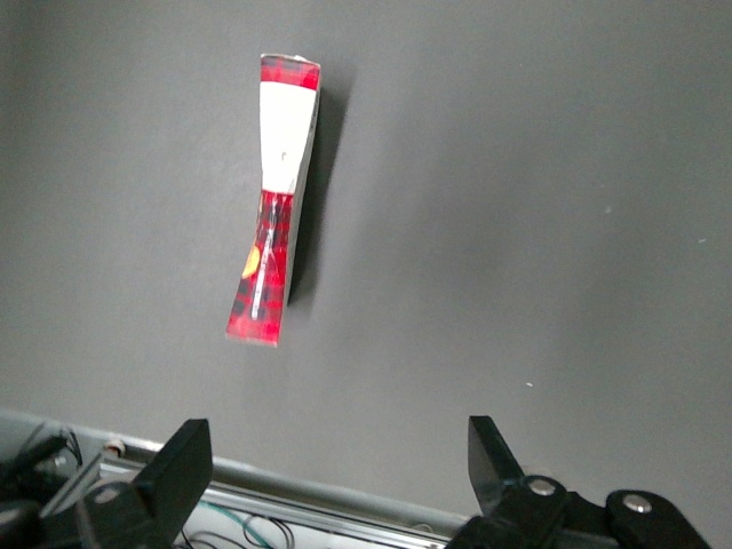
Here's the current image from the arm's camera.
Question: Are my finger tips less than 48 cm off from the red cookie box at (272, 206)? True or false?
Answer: true

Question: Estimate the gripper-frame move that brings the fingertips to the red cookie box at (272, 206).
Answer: left 5.8 cm; up 7.8 cm; forward 18.1 cm

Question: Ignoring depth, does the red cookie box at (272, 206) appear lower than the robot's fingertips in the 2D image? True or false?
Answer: false

